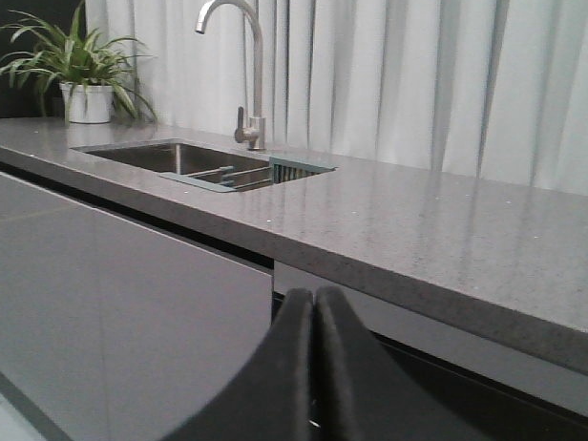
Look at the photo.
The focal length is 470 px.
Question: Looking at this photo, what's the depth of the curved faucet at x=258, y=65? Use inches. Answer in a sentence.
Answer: Relative to the camera, the curved faucet at x=258, y=65 sits at a depth of 49.2 inches.

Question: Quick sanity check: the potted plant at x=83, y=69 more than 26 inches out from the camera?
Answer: Yes

